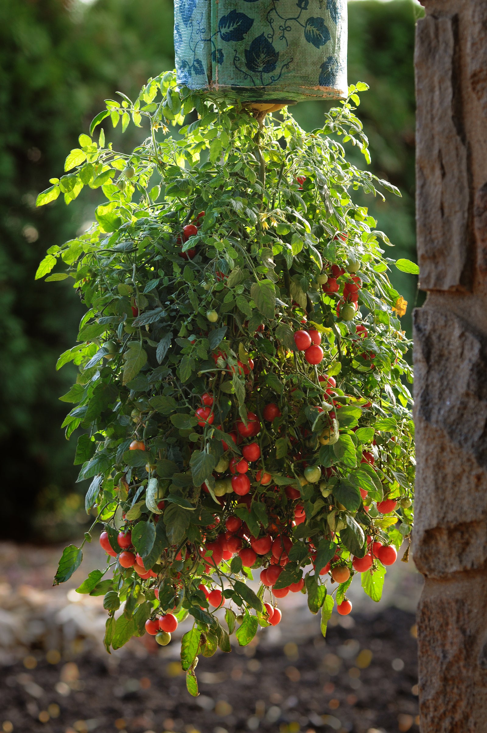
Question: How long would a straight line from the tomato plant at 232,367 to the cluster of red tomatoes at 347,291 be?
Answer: 24.5 cm.

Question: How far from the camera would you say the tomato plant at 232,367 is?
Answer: 136.1 cm.

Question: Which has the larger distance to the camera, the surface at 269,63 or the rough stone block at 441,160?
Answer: The surface at 269,63.

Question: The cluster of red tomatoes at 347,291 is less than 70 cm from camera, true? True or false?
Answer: False.

